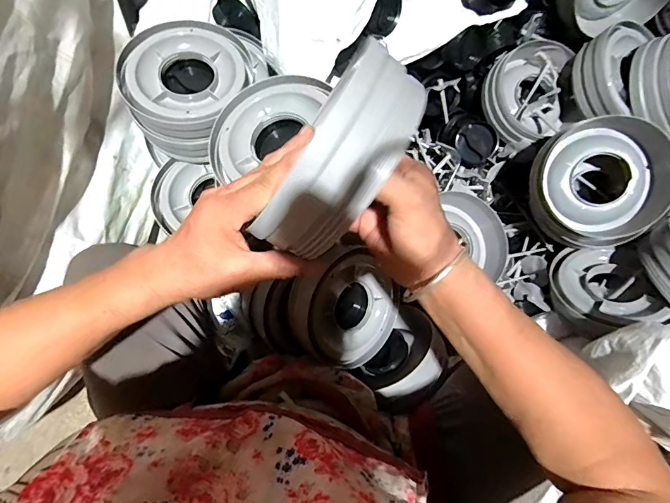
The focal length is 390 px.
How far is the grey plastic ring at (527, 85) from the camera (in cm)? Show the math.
Edges: (530, 40), (530, 142)
Actual span ≈ 16.4 cm
Apparent span = 142 - 40 = 102 px
Distance from the camera = focal length × actual span / apparent span = 390 × 16.4 / 102 = 62.7 cm
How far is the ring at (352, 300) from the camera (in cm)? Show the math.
Edges: (352, 249), (352, 368)
Actual span ≈ 16.0 cm
Apparent span = 368 - 249 = 119 px
Distance from the camera = focal length × actual span / apparent span = 390 × 16.0 / 119 = 52.4 cm
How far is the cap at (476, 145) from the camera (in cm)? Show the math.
Edges: (474, 122), (474, 168)
Actual span ≈ 7.5 cm
Apparent span = 168 - 122 = 46 px
Distance from the camera = focal length × actual span / apparent span = 390 × 7.5 / 46 = 63.6 cm
